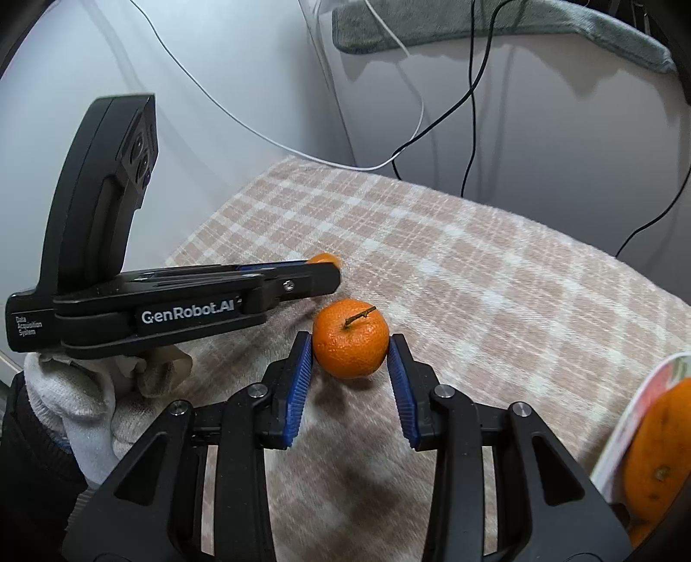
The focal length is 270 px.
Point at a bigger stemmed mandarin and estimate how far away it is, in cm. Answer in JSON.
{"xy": [350, 340], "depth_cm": 10.8}
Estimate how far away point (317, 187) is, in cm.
26.7
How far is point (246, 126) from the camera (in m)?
0.286
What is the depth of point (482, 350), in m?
0.130
